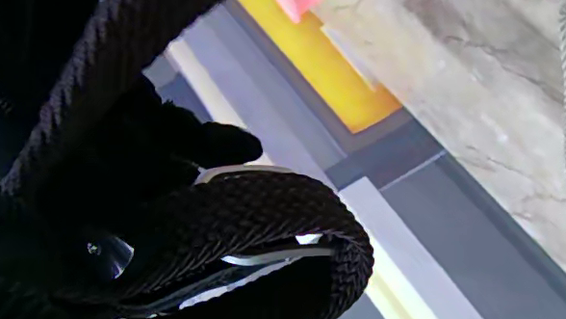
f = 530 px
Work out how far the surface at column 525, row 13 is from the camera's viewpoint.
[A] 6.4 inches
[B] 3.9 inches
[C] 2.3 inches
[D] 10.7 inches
D
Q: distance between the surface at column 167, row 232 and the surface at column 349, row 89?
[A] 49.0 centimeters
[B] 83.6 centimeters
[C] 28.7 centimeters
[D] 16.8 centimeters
A
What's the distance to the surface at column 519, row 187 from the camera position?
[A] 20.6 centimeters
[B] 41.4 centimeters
B
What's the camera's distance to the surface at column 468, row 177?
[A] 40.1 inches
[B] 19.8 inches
B
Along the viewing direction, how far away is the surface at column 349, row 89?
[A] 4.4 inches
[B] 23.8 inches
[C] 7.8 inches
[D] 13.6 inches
B
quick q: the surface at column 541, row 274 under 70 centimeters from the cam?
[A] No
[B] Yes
B
